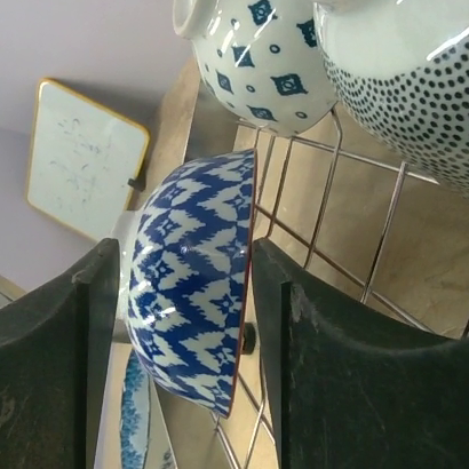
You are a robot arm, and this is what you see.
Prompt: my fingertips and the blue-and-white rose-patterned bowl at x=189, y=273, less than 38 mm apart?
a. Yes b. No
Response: a

